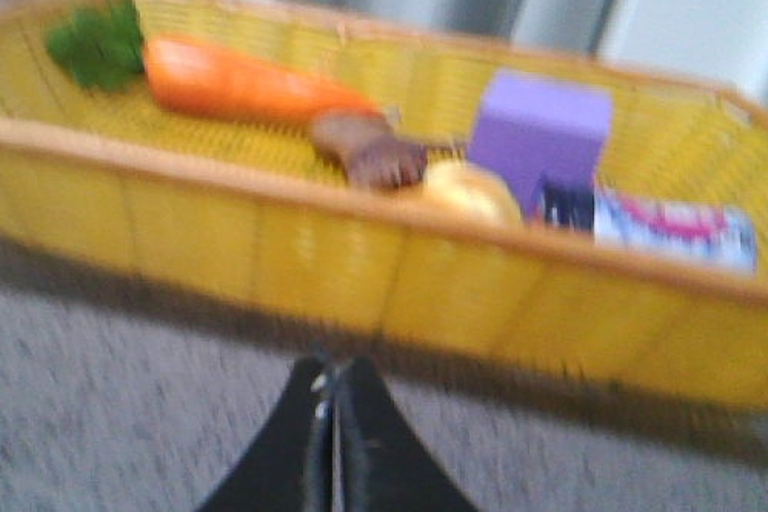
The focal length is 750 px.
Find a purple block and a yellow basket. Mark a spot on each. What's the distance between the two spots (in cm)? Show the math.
Purple block: at (542, 128), depth ≈ 35.2 cm
Yellow basket: at (228, 211), depth ≈ 23.2 cm
Gap across the image ≈ 13.4 cm
Depth gap = 35.2 - 23.2 = 12.0 cm
Distance = √(gap across the image² + depth gap²) = √(13.4² + 12.0²) = 18.0 cm
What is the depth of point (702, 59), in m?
0.65
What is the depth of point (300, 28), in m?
0.47
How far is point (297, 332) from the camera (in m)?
0.27
